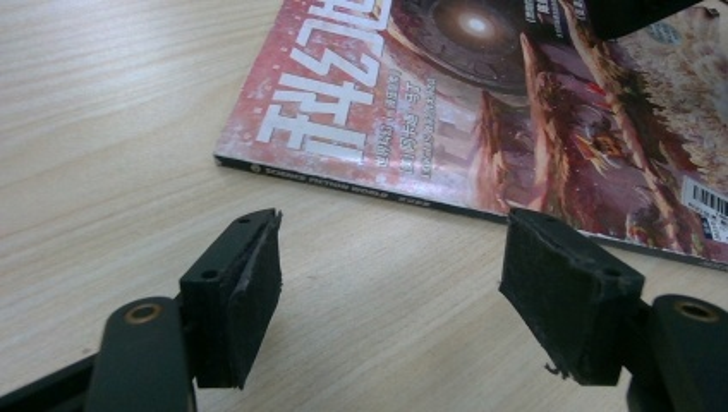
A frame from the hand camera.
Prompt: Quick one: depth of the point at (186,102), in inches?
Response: I'd say 6.1in.

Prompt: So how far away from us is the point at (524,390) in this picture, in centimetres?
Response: The point at (524,390) sits about 11.8cm away.

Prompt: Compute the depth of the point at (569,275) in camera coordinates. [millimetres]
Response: Close to 70mm.

